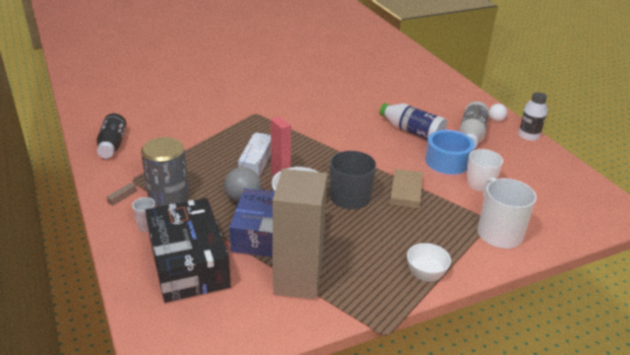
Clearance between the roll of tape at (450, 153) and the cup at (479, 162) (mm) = 15
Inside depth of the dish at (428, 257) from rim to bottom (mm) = 23
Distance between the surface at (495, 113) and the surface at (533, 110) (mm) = 94
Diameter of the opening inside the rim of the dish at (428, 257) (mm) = 66
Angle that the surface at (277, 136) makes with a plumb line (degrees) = 0
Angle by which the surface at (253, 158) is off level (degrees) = 2
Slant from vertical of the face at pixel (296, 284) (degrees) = 0
